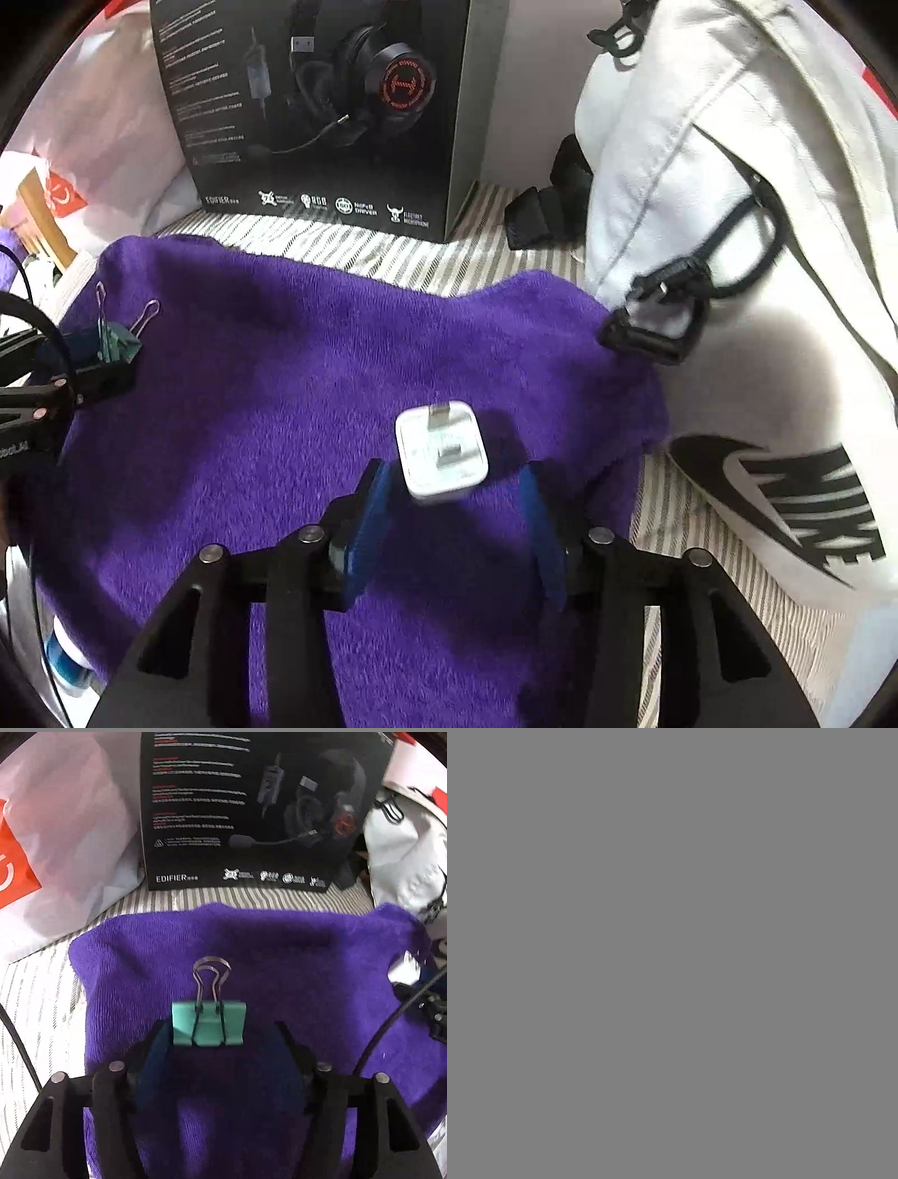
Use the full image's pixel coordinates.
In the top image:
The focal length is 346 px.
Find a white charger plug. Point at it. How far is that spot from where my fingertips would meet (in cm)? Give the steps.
Where the fingertips would meet: pixel (459, 477), depth: about 12.9 cm
White charger plug: pixel (441, 454), depth: about 10.3 cm
Ahead = object depth - fingertip depth = 10.3 - 12.9 = -2.6 cm
Right of the fingertips: about -0.6 cm
Down from the fingertips: about -1.5 cm
Straight-line distance = sqrt(ahead^2 + right^2 + down^2) = sqrt((-2.6)^2 + (-0.6)^2 + (-1.5)^2) = 3.1 cm
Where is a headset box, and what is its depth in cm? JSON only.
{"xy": [315, 112], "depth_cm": 12.6}
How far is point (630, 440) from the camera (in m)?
0.102
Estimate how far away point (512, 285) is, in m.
0.138
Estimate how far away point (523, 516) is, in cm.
12.2
